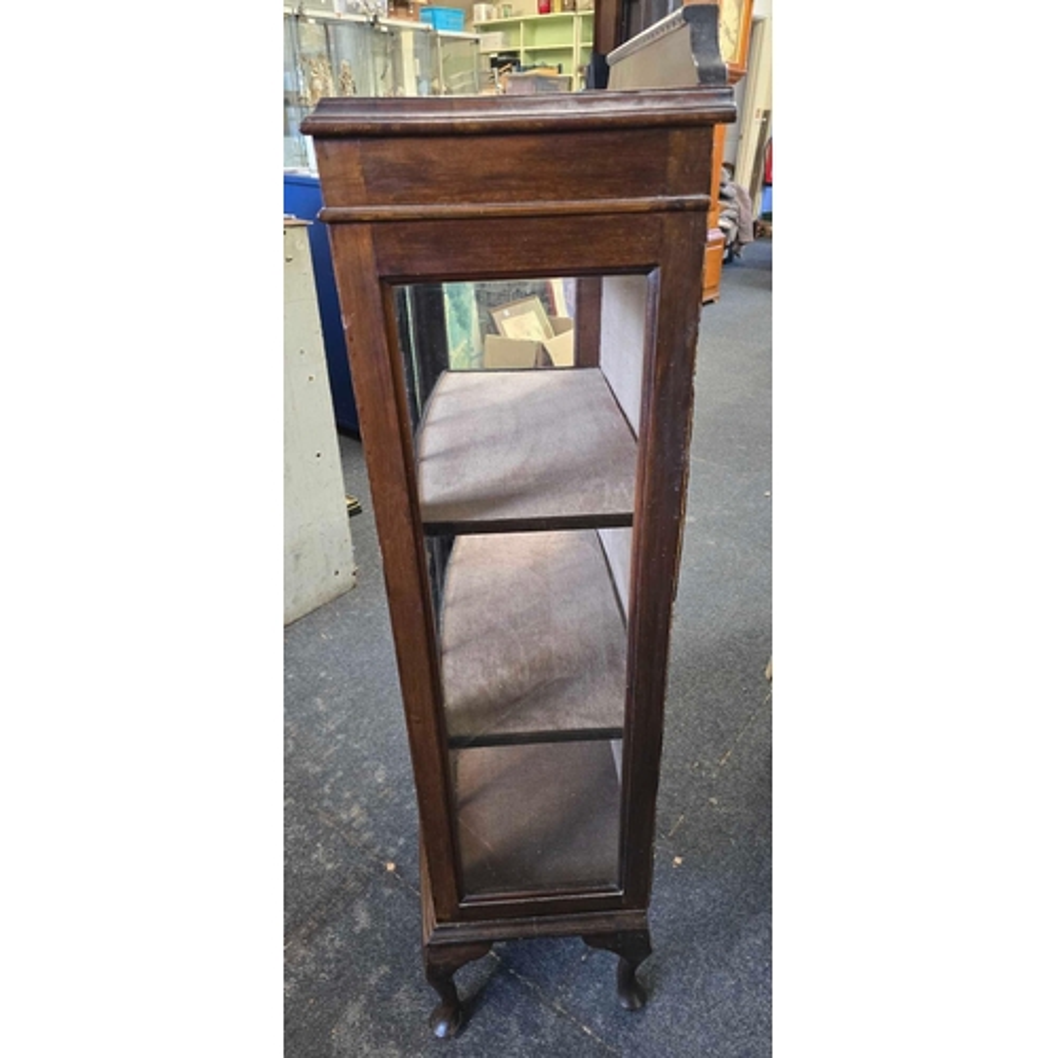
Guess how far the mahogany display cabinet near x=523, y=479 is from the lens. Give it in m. 1.236m, roughly.
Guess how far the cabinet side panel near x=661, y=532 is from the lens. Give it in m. 1.143m, roughly.
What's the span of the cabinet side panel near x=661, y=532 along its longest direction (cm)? 80.6cm.
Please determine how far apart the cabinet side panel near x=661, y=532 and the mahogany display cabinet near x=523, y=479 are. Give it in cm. Just about 20.0cm.
